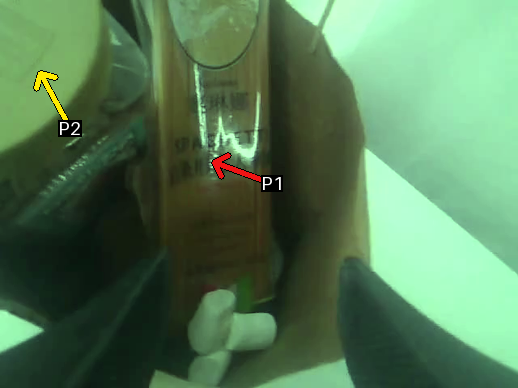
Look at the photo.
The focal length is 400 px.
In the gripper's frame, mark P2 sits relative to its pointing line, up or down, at 5.8 cm up.
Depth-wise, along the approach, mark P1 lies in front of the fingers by 11.5 cm.
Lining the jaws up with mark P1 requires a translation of 2.3 cm to the left and 0.0 cm up.
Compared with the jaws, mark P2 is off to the left.
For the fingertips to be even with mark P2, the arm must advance 3.0 cm.
